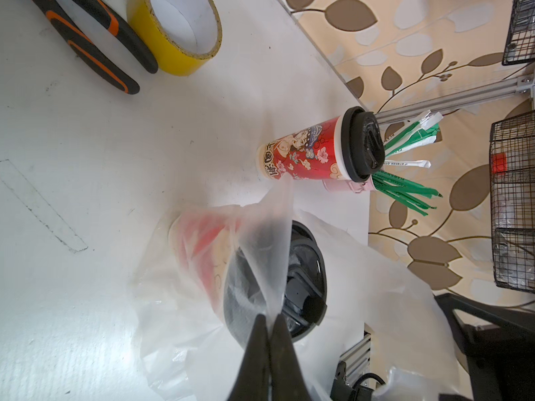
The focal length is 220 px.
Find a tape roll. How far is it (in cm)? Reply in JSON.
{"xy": [183, 36], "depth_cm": 28.2}
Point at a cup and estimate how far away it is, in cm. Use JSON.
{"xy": [337, 149], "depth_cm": 27.6}
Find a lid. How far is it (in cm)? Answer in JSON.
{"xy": [361, 144], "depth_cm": 27.2}
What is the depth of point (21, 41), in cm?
18.5
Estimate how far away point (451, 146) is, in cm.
69.4
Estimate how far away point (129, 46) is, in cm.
23.6
